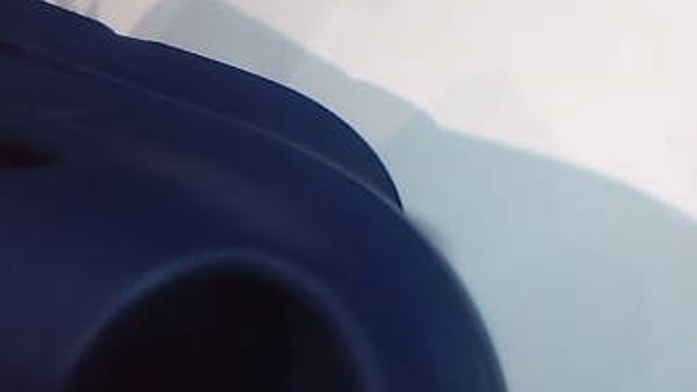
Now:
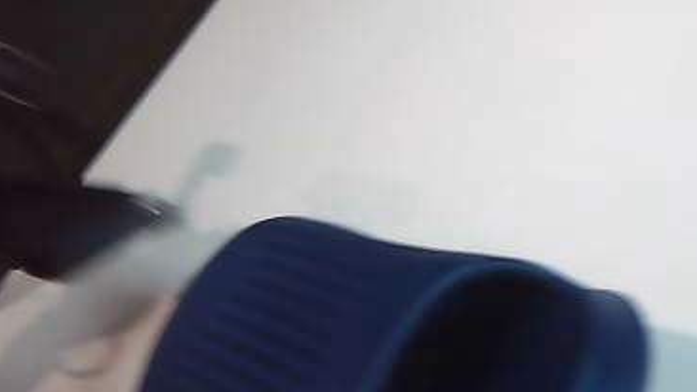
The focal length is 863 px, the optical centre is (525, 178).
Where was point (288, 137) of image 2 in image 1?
out of view
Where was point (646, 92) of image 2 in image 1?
out of view
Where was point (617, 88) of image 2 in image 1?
out of view
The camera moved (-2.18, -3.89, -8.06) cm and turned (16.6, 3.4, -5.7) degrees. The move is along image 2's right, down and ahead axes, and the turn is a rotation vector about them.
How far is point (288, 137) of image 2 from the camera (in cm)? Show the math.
Match in image 1: out of view, so can't triangulate
Depth by eye ≈ 57.4 cm
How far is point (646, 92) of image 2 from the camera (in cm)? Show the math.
Match in image 1: out of view, so can't triangulate
Depth by eye ≈ 38.3 cm
